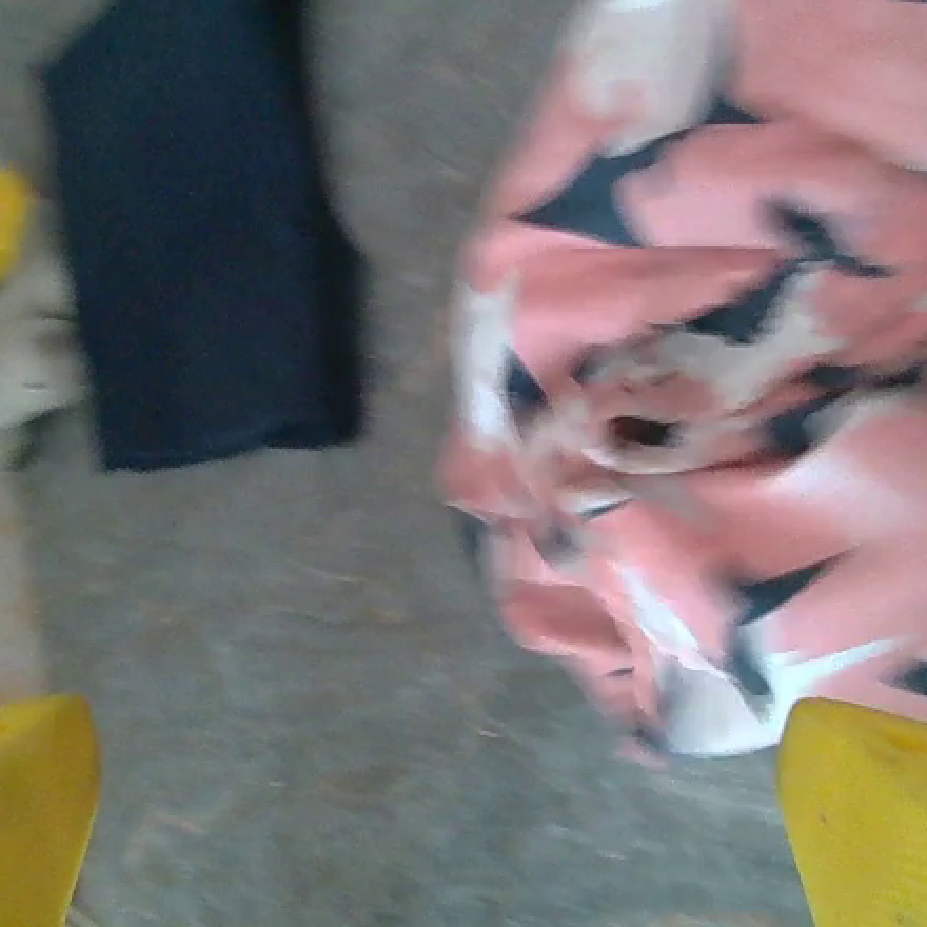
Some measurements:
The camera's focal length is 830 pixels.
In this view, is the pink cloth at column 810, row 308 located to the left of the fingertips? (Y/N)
N
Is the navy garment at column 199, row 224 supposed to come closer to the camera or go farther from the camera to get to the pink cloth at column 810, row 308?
closer
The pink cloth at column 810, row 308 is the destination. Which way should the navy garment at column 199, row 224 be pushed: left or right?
right
